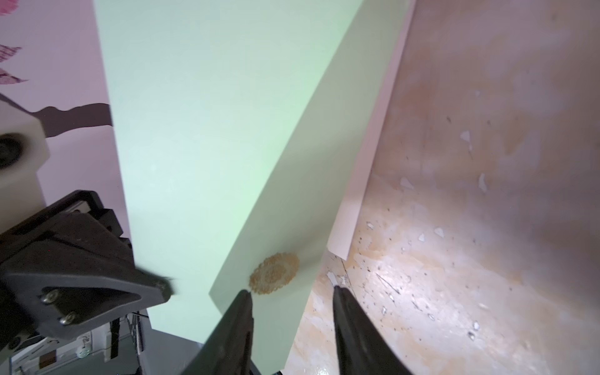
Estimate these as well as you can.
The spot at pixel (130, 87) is 15.8 centimetres above the work surface.
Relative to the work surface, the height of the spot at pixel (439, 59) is 0.0 centimetres.
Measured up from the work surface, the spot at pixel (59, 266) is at 17.6 centimetres.
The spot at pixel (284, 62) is 12.7 centimetres above the work surface.
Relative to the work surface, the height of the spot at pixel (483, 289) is 0.0 centimetres.
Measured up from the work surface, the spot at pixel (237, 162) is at 12.5 centimetres.
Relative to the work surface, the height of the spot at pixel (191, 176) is 13.6 centimetres.
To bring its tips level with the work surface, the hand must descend 10.2 centimetres.
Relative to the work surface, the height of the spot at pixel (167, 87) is 14.9 centimetres.
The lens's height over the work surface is 17.3 centimetres.
